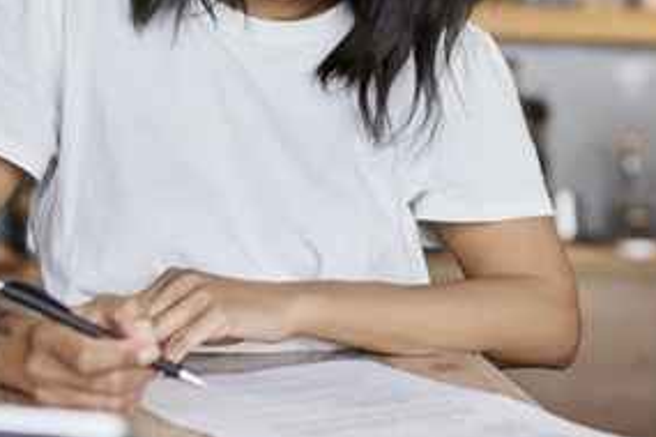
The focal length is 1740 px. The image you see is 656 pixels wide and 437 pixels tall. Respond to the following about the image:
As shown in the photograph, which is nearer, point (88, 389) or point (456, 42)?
point (88, 389)

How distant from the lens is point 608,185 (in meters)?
4.90

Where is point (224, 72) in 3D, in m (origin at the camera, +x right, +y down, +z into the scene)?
(-0.10, -0.14, 1.62)

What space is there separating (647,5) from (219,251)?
11.0ft

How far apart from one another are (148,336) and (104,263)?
0.45 meters

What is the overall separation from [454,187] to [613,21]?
3066 millimetres

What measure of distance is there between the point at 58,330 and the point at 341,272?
50cm

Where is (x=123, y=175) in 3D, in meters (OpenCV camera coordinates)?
(-0.18, -0.04, 1.57)

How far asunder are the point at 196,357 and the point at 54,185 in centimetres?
31

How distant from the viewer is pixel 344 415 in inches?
44.2

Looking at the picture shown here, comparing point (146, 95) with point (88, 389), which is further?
point (146, 95)

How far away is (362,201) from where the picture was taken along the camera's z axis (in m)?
1.62

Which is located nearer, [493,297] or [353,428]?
[353,428]

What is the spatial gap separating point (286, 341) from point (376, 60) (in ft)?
1.09

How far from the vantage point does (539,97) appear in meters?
4.84

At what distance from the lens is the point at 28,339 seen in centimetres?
116

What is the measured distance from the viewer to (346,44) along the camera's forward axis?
1635 millimetres

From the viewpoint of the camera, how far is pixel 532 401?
1203mm

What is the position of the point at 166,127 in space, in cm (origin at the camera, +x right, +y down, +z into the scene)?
(-15, -8, 159)

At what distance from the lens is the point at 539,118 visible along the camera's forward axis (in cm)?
462

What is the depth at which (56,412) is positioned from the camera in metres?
0.80
